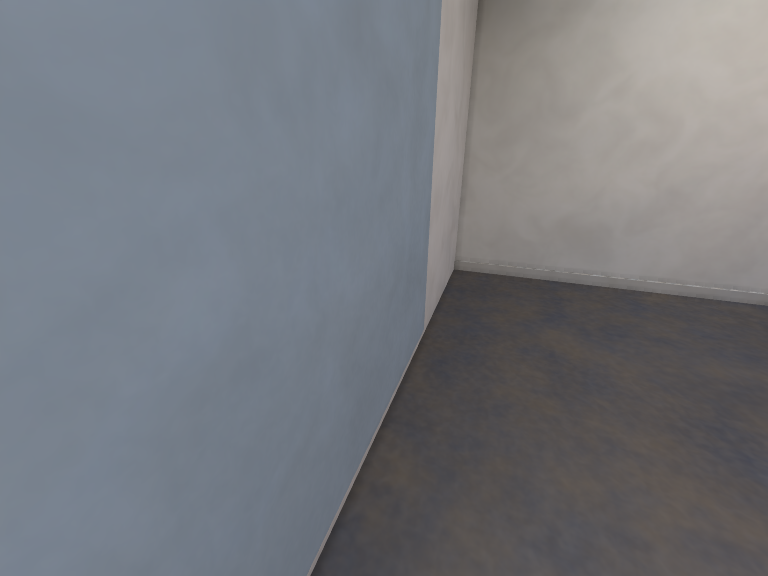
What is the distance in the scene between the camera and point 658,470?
1327 mm

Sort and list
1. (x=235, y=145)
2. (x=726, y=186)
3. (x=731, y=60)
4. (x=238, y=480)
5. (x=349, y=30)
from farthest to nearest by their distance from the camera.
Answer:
(x=726, y=186) → (x=731, y=60) → (x=349, y=30) → (x=238, y=480) → (x=235, y=145)

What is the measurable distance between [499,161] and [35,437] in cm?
327.8

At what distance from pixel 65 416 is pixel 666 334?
3033 mm

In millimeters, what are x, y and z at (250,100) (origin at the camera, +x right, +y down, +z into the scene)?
(-200, -281, 485)

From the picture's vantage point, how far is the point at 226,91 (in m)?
0.443

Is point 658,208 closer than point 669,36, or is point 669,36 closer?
point 669,36

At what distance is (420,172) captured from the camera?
1.487m

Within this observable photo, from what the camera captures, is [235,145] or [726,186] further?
[726,186]

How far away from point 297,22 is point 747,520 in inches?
79.57

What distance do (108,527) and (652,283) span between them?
12.239 feet

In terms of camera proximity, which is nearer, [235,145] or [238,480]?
[235,145]

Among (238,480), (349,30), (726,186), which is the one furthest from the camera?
(726,186)

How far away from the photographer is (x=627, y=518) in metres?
1.156

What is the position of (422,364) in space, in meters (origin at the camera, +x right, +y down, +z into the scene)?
(0.235, 0.467, 1.973)

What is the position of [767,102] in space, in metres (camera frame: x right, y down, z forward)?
(2.690, -1.301, 2.266)

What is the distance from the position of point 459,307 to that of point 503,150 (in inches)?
59.13

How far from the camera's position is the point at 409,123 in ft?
4.042

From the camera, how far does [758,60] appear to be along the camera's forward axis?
220.7cm

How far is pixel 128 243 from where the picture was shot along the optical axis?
0.351 metres

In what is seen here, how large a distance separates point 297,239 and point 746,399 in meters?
2.423

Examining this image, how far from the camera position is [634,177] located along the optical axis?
2.678 meters

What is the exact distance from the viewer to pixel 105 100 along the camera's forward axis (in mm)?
314
